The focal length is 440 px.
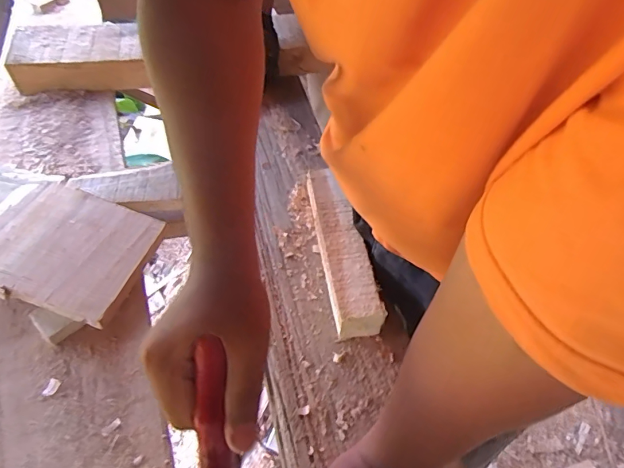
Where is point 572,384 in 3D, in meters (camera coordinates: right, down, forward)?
(0.105, 0.061, 0.175)

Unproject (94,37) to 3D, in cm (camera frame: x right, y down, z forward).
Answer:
(-37.3, -33.8, 77.5)

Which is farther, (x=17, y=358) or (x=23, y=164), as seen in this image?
(x=23, y=164)

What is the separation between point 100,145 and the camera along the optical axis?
0.69 m

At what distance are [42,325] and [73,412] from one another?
9.8cm

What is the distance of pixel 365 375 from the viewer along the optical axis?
464 mm

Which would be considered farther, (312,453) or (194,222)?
(312,453)

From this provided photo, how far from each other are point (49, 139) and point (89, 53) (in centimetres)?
17.7

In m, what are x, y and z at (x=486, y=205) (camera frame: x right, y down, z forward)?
(0.078, -0.013, 0.197)

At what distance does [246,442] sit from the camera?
261 mm

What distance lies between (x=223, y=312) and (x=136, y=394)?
0.752 feet

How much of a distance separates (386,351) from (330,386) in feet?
0.24

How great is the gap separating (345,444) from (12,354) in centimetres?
34.8

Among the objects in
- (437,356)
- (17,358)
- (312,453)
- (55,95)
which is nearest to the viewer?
(437,356)

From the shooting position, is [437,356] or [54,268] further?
[54,268]

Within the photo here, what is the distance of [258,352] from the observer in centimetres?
27.4

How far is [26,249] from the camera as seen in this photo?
0.50 meters

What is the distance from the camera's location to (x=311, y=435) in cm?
42.5

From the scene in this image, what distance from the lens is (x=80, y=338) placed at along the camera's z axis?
0.47 metres

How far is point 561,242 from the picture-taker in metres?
0.15

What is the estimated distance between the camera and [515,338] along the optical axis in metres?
0.18

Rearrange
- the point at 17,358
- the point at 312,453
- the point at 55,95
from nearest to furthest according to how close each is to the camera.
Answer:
1. the point at 312,453
2. the point at 17,358
3. the point at 55,95

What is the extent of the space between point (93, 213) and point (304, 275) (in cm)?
26.1
